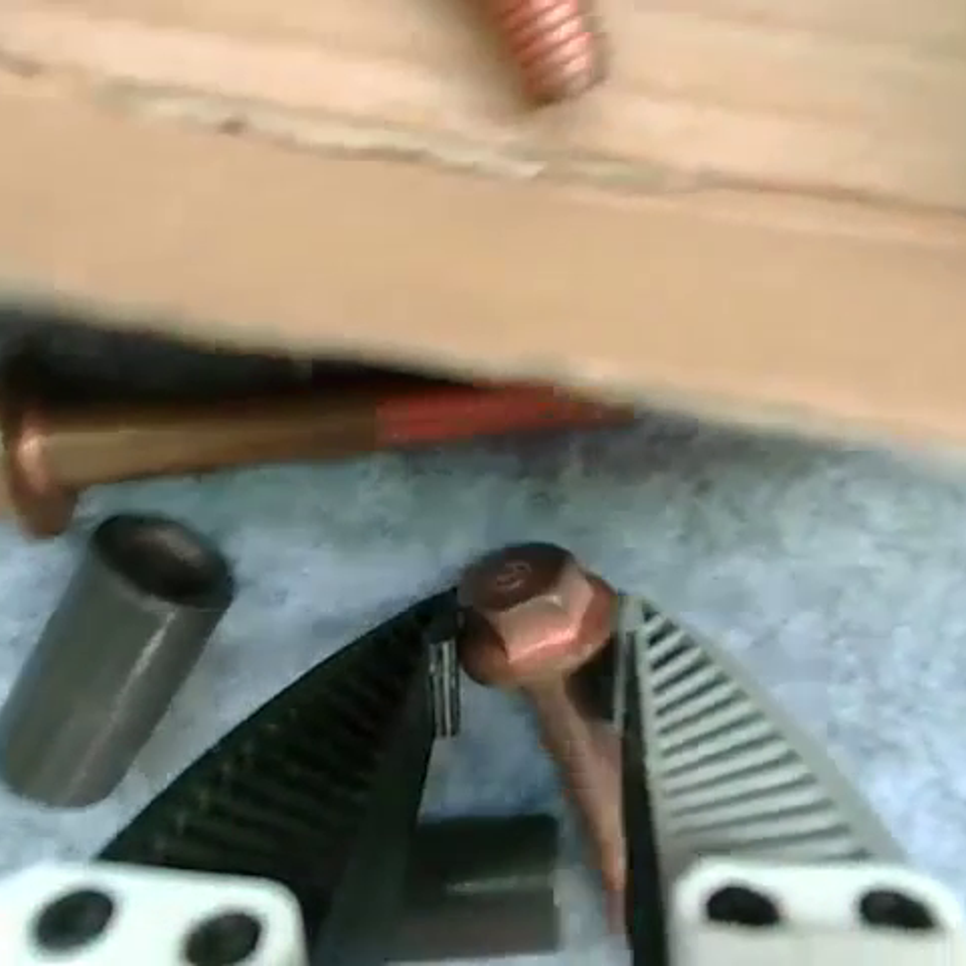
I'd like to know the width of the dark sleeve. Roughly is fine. roughly 2 centimetres
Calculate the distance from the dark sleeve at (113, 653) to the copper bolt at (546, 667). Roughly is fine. roughly 5 centimetres
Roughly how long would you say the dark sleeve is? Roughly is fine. roughly 4 centimetres
